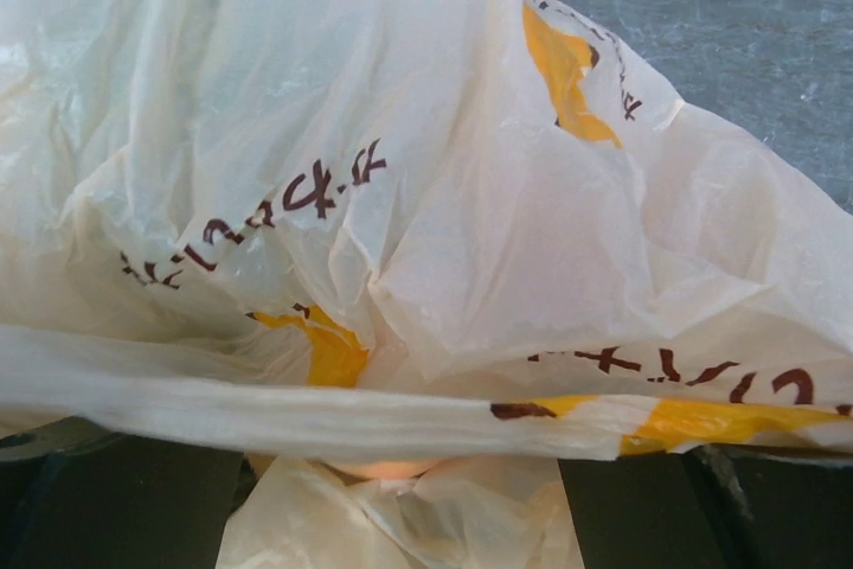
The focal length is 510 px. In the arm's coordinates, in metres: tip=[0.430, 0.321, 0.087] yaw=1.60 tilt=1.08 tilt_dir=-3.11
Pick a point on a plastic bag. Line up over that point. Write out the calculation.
Plastic bag: pixel (399, 195)
Spot straight below the gripper: (398, 345)
Error right in the picture ≈ 0.002 m
Error up in the picture ≈ 0.019 m
Picture right, in the arm's axes = (cos(yaw), sin(yaw)) = (cos(1.60), sin(1.60)) = (-0.029, 1.000)
Picture up, in the arm's axes = (-sin(yaw), cos(yaw)) = (-1.000, -0.029)
Move = error right × picture right + error up × picture up = 0.002 × (-0.029, 1.000) + 0.019 × (-1.000, -0.029) = (-0.019, 0.001) m
Target = tip + move = (0.430, 0.321) + (-0.019, 0.001) = (0.411, 0.322) m
Distance to move = √((-0.019)² + 0.001²) = 0.019 m
Lined up before the move (within 0.02 m)? 0.019 < 0.02, so yes
